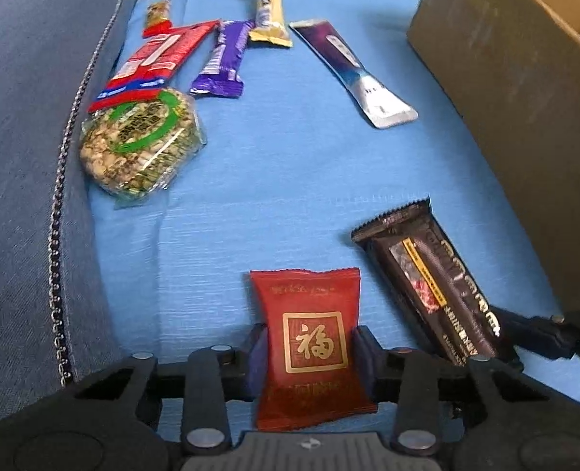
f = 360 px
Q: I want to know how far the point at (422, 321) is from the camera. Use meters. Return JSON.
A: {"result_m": 0.170}
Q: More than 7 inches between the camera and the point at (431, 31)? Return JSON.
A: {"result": true}
